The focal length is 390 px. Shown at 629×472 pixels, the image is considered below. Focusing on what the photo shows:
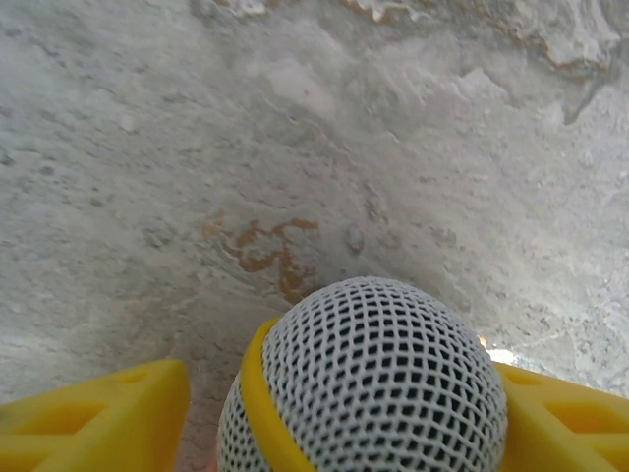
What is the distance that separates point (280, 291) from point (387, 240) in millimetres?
30

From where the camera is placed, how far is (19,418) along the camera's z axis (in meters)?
0.064

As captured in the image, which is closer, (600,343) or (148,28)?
(148,28)

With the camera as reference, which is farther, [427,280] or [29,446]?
[427,280]

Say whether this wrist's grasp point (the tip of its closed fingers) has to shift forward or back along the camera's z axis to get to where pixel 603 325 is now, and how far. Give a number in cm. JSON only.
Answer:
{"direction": "forward", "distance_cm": 1.9}

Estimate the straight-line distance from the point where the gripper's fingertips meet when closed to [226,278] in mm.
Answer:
35

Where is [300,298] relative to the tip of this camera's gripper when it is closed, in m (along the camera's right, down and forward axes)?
(-0.006, -0.019, 0.006)

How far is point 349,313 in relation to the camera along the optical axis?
6.8 cm

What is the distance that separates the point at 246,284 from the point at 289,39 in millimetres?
58

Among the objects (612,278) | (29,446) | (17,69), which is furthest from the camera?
(612,278)

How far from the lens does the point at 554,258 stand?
0.105 m

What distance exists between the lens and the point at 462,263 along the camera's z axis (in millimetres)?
102

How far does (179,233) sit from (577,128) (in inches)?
4.08

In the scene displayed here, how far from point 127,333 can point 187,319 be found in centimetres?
1.5

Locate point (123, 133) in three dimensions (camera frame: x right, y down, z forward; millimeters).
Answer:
(-44, -23, 86)

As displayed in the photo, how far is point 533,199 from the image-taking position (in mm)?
101

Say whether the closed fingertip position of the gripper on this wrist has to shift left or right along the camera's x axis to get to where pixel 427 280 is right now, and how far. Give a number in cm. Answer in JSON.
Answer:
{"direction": "right", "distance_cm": 2.7}

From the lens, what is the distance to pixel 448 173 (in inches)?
3.81

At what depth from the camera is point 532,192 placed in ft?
0.329

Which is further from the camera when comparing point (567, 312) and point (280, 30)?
point (567, 312)

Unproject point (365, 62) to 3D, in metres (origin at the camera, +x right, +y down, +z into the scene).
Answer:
(0.011, -0.040, 0.089)

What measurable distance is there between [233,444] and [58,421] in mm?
33

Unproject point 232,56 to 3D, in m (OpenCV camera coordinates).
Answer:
(-0.019, -0.040, 0.085)

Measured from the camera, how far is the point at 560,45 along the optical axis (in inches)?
3.68

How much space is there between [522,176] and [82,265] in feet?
0.366

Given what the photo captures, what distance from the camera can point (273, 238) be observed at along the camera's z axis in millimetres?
95

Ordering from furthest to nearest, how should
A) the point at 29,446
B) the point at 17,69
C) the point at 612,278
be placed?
the point at 612,278 → the point at 17,69 → the point at 29,446
